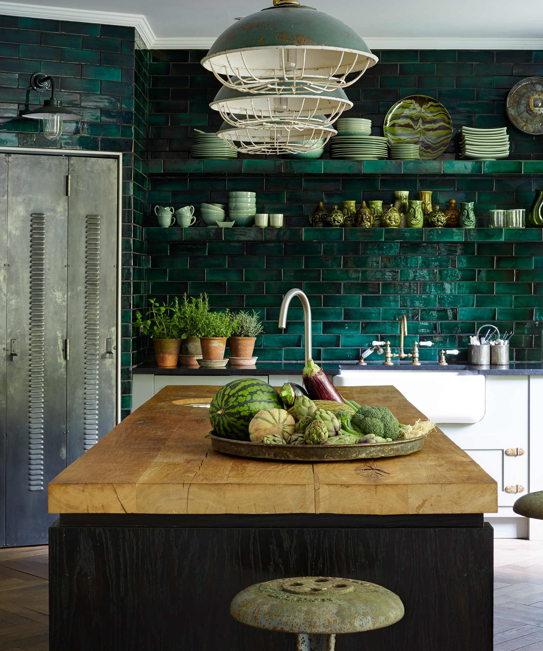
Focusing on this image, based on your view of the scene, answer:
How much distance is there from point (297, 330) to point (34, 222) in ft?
6.15

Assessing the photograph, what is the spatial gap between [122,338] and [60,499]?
292cm

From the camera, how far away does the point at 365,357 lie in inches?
197

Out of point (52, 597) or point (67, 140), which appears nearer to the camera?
point (52, 597)

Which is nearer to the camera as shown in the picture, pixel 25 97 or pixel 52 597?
pixel 52 597

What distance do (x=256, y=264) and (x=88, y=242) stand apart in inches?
47.8

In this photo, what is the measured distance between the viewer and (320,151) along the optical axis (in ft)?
15.6

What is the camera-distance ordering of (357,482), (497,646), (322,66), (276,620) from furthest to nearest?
(497,646) → (322,66) → (357,482) → (276,620)

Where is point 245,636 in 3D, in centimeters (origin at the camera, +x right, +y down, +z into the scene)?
(-6, 68, 161)

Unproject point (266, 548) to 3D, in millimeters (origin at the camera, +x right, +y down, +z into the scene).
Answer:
(-10, 487, 1593)

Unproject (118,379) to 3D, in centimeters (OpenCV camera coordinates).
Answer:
(-92, 33, 439)

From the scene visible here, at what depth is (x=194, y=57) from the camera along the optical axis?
5001 mm

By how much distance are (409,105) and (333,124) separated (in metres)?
0.61

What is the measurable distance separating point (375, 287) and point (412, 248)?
37cm

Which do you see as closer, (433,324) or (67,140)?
(67,140)

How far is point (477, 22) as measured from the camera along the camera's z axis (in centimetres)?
466

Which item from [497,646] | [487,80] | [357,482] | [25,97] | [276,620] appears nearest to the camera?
[276,620]

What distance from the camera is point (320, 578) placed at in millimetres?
1502

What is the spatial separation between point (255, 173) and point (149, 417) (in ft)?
8.79

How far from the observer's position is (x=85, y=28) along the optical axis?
4380mm

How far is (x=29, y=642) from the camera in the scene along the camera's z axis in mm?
2945

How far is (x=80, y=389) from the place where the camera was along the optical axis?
4326 mm

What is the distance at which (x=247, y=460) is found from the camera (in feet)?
5.87
